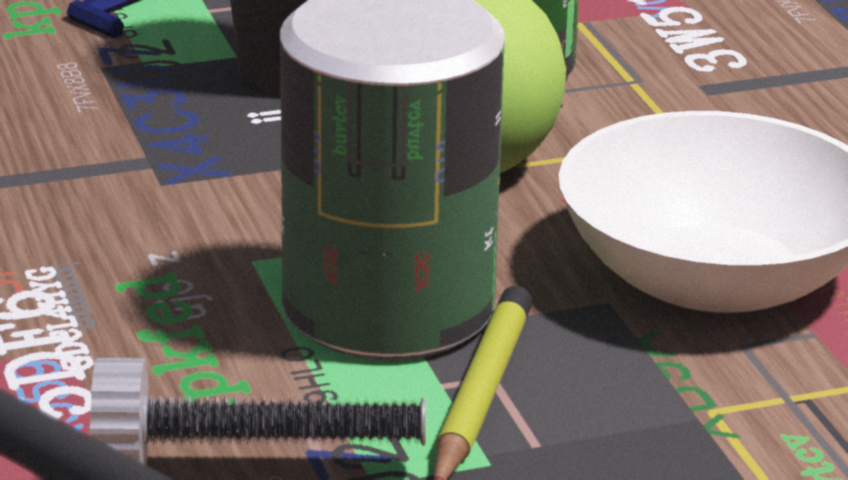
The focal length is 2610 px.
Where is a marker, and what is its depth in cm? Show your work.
Pixel: (481, 380)
Endpoints: (465, 377), (495, 391)
Apparent size = sqrt((495 - 465)^2 + (391 - 377)^2) = 33 px
Physical size ≈ 1.1 cm
Depth = focal length * physical size / apparent size = 2610 * 1.1 / 33 = 87.0 cm
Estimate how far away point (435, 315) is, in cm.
87.4
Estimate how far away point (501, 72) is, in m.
0.858
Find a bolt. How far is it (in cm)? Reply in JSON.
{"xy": [145, 420], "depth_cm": 80.5}
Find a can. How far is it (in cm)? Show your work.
Pixel: (390, 173)
Endpoints: (281, 180), (498, 180)
Apparent size = 498 - 281 = 217 px
Physical size ≈ 7.2 cm
Depth = focal length * physical size / apparent size = 2610 * 7.2 / 217 = 86.6 cm
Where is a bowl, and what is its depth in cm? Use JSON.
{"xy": [712, 207], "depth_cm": 96.6}
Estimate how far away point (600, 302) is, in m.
0.920
